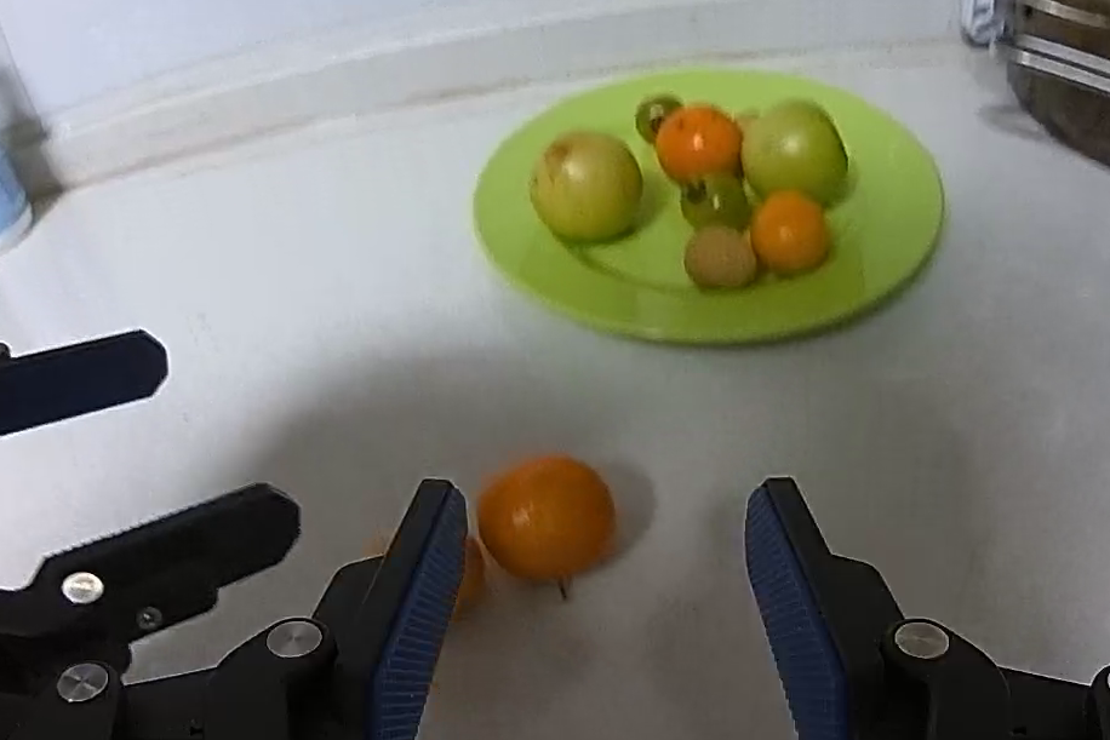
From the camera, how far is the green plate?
301 millimeters

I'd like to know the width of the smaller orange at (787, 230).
32 millimeters

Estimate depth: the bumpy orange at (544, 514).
200 millimeters

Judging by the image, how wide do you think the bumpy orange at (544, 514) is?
40 millimeters

